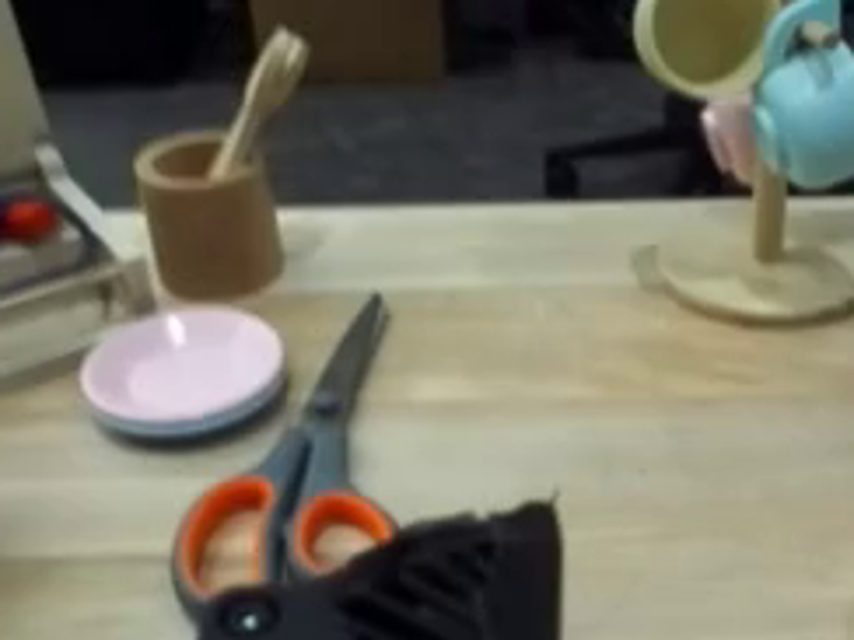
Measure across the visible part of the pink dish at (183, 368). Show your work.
Actual size ≈ 7.9 cm
Edge pixels: (81, 383), (281, 349)
Size in pixels = sqrt((281 - 81)^2 + (383 - 349)^2) = 203 px
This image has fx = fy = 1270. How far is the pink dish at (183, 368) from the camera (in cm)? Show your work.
Distance = focal length * actual size / size in pixels = 1270 * 7.9 / 203 = 49.4 cm
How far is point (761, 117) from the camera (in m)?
0.510
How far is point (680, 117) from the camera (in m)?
2.783
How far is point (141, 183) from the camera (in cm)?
56.1
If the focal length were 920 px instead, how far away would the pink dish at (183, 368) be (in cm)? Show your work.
Distance = focal length * actual size / size in pixels = 920 * 7.9 / 203 = 35.8 cm
